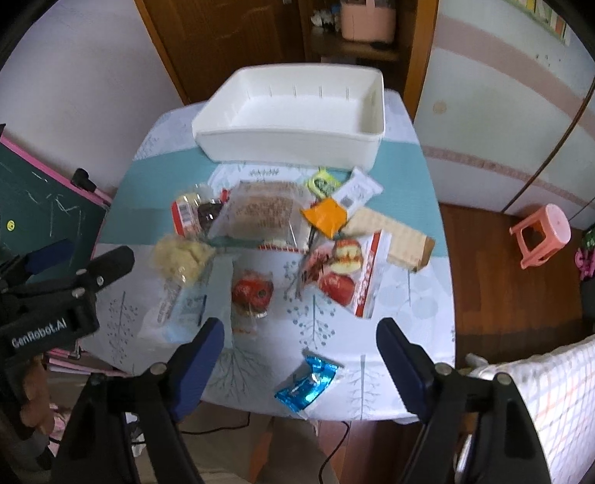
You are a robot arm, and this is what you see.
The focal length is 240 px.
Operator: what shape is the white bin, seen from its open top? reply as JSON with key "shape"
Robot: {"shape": "rounded rectangle"}
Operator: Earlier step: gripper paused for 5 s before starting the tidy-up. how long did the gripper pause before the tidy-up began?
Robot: 5 s
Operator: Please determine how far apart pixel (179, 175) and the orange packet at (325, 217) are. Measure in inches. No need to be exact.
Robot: 13 in
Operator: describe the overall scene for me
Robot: A robot or hand-held gripper is facing a cloth-covered table in a room at home. Assorted packaged items are spread over the table, with an empty container at the far end. Wooden flooring and some furniture are visible around it.
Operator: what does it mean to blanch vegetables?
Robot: Boil briefly, then chill in ice water
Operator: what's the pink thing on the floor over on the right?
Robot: It's a small plastic stool.
